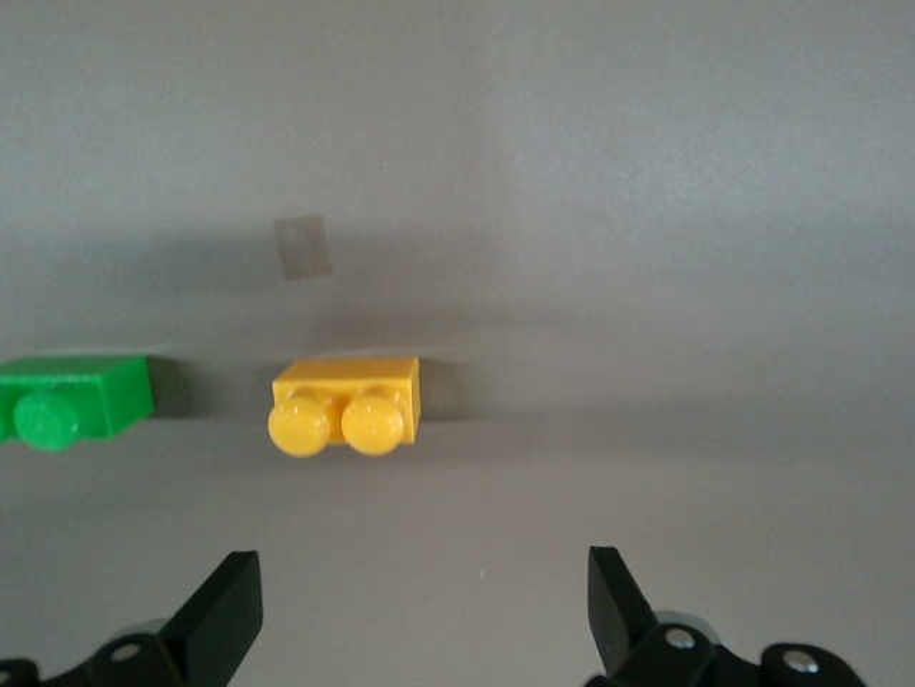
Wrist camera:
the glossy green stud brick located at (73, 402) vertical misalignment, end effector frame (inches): 1.3 up
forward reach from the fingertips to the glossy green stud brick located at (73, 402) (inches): 3.0
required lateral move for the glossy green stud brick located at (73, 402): left
